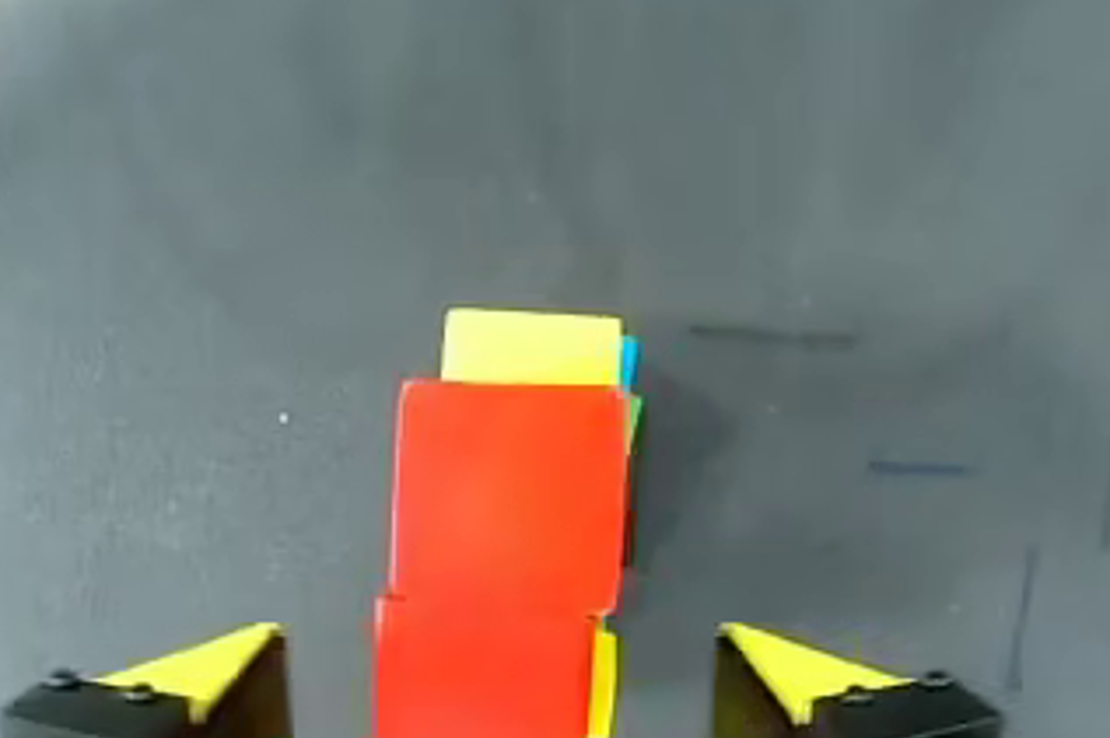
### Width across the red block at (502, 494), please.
0.030 m

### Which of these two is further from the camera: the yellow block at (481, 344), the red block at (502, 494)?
the yellow block

